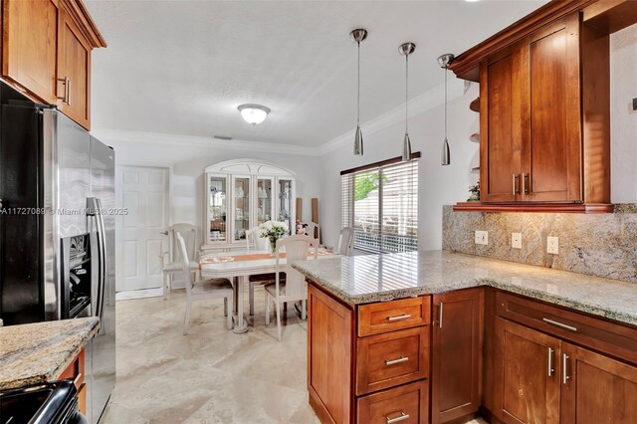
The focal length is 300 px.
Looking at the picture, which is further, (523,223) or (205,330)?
(205,330)

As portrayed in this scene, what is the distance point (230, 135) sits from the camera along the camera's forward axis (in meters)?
4.86

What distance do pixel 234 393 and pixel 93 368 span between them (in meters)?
0.92

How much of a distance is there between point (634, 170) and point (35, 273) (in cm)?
294

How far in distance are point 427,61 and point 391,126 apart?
144cm

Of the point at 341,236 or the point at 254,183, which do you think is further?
the point at 254,183

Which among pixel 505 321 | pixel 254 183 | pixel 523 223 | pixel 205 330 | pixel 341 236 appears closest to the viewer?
pixel 505 321

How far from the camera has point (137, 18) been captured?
192 centimetres

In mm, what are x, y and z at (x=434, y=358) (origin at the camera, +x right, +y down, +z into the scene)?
(620, 785, 1614)

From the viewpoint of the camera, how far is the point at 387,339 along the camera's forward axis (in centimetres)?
149

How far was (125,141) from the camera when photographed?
15.2 ft

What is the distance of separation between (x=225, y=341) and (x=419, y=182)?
2.65m

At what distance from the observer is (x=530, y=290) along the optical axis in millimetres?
1482

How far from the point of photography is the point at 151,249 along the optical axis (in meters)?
4.83

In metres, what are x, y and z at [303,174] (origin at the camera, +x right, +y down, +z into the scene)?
(-0.30, -0.72, 5.79)

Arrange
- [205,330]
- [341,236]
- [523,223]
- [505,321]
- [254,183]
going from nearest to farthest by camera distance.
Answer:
1. [505,321]
2. [523,223]
3. [205,330]
4. [341,236]
5. [254,183]

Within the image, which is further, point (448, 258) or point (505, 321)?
point (448, 258)

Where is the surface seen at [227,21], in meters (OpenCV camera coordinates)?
(-0.59, -1.22, 1.94)

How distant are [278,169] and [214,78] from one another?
243cm

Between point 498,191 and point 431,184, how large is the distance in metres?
1.33

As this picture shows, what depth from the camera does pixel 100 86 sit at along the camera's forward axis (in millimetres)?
2920

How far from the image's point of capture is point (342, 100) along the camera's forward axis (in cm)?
331

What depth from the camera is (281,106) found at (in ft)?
11.4
